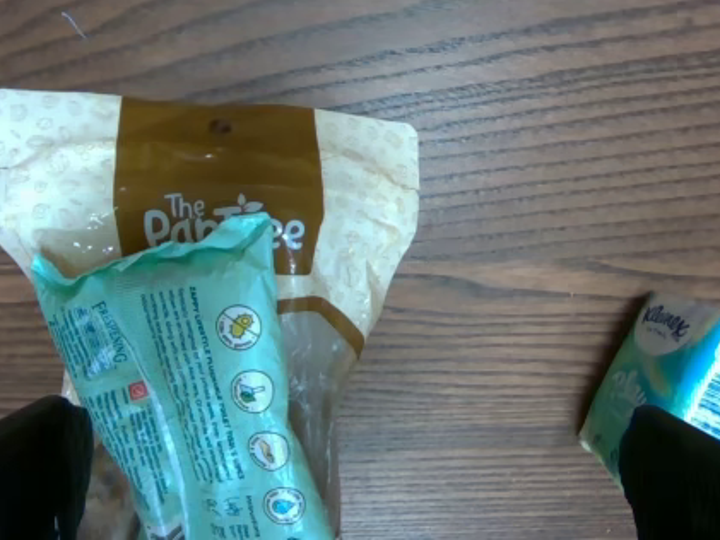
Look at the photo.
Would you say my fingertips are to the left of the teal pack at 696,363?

yep

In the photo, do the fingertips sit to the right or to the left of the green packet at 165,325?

right

